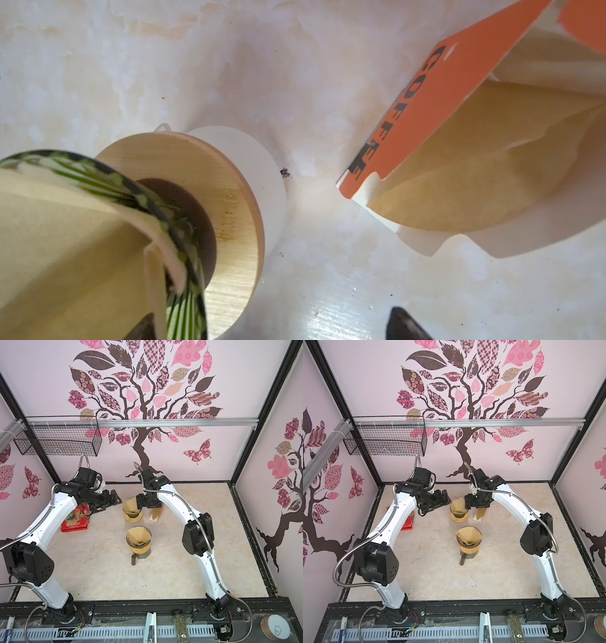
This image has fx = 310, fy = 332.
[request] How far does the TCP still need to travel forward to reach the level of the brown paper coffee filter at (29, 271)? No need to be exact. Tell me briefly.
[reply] Approximately 0.02 m.
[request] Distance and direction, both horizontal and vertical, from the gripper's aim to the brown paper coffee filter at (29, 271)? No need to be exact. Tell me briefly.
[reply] Just 0.09 m to the left and 0.00 m up.
